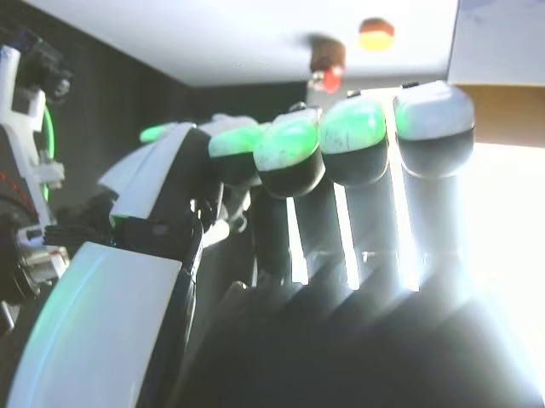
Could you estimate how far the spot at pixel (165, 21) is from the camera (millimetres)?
404 millimetres

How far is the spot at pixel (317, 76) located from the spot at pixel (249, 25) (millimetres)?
134 millimetres

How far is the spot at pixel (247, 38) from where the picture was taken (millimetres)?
435 millimetres

